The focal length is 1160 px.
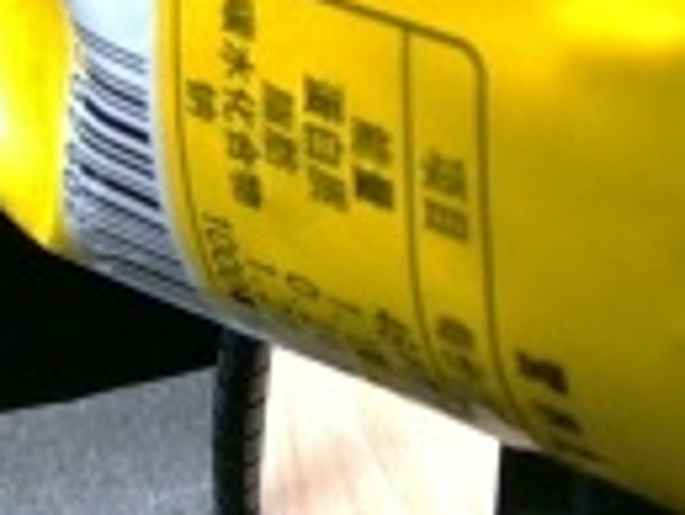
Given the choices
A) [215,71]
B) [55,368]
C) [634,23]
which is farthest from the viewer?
[55,368]

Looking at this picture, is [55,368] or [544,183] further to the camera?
[55,368]

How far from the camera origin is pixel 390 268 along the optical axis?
0.280 feet

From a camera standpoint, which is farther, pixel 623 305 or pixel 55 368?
pixel 55 368

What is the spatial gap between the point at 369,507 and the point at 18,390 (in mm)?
988

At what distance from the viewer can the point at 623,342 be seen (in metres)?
0.076

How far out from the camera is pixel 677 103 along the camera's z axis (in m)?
0.064

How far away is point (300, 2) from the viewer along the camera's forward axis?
0.264ft

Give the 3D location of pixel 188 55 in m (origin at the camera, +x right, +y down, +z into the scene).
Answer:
(-0.011, -0.015, 0.088)

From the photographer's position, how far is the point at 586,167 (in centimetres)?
7.0

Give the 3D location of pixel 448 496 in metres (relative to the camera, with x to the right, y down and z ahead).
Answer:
(0.026, 0.058, 0.280)

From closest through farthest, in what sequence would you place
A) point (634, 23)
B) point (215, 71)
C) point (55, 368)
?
point (634, 23) → point (215, 71) → point (55, 368)

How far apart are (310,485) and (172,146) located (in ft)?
0.701

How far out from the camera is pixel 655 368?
0.247 ft

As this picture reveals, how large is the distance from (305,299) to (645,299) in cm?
3.0

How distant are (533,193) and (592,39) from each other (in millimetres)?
11

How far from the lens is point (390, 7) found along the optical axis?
76 millimetres

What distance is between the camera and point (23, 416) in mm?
1500

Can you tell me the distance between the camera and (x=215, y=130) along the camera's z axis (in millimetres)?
89

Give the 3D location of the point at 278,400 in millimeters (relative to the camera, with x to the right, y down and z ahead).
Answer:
(-16, 40, 329)

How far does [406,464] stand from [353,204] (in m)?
0.219

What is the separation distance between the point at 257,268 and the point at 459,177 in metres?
0.023

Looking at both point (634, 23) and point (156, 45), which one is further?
point (156, 45)
